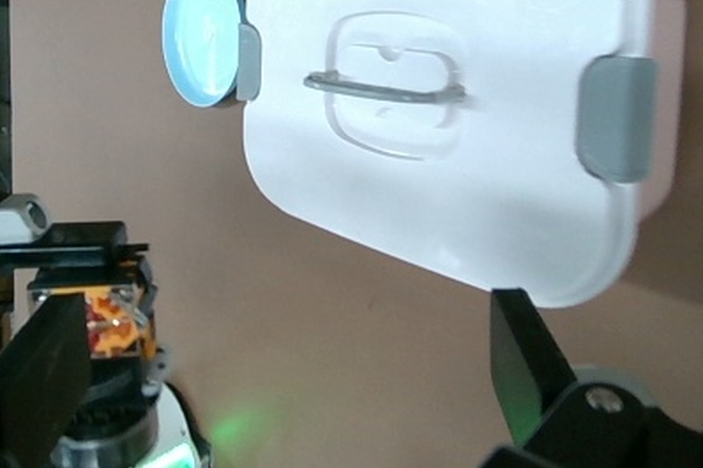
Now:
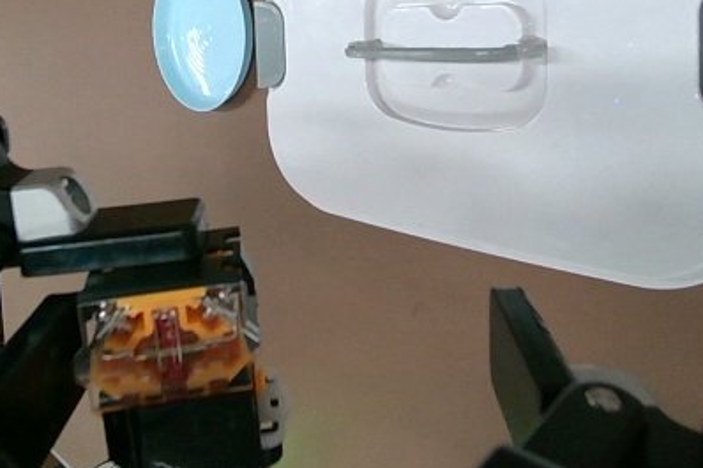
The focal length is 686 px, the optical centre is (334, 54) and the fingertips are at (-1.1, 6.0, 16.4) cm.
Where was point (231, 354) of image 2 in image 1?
[126, 331]
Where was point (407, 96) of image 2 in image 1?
[356, 122]
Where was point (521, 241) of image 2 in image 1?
[438, 256]
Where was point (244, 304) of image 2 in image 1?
[136, 299]
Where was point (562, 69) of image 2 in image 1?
[476, 115]
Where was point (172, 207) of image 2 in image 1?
[100, 227]
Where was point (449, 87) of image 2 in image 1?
[389, 119]
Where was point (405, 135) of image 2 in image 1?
[352, 155]
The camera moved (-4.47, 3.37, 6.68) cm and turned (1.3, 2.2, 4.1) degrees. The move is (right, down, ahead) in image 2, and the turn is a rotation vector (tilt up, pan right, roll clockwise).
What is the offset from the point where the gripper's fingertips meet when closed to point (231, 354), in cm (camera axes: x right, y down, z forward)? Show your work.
Match in image 1: (126, 331)
Lens distortion: small
Without the rotation = (126, 331) rotated by (-1.3, -2.2, -4.1) degrees = (116, 368)
Disparity in x = 116 − 231 = -115 px
Pixels from centre = 116 − 334 = -218 px
Depth = (focal length × move right − pixels from centre × move ahead) / disparity = (686 × (-4.47) − (-218) × 6.68) / (-115) = (-3066.42 − (-1456.24)) / (-115) = -1610.18 / (-115) = 14.0 cm
Right of the camera = (x − centre x) × depth / focal length = (231 − 334) × 14.0 / 686 = -2.1 cm
Down from the camera = (y − centre y) × depth / focal length = (354 − 54) × 14.0 / 686 = 6.1 cm
From the fingertips = (right, down, depth) − fingertips = (-2.1, 6.1, 14.0) − (-1.1, 6.0, 16.4) = (-1.0, 0.1, -2.4) cm
If I closed now, would that point be between the fingertips? yes
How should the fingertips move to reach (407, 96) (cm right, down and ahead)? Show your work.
Match in image 1: (356, 122)
Lens distortion: small
Without the rotation = (356, 122) rotated by (-1.3, -2.2, -4.1) degrees = (335, 137)
Disparity in x = 335 − 407 = -72 px
Pixels from centre = 335 − 334 = 1 px
Depth = (focal length × move right − pixels from centre × move ahead) / disparity = (686 × (-4.47) − 1 × 6.68) / (-72) = (-3066.42 − 6.68) / (-72) = -3073.1 / (-72) = 42.7 cm
Right of the camera = (x − centre x) × depth / focal length = (407 − 334) × 42.7 / 686 = 4.5 cm
Down from the camera = (y − centre y) × depth / focal length = (96 − 54) × 42.7 / 686 = 2.6 cm
From the fingertips = (right, down, depth) − fingertips = (4.5, 2.6, 42.7) − (-1.1, 6.0, 16.4) = (5.6, -3.4, 26.3) cm
If I closed now, would that point be between the fingertips? no
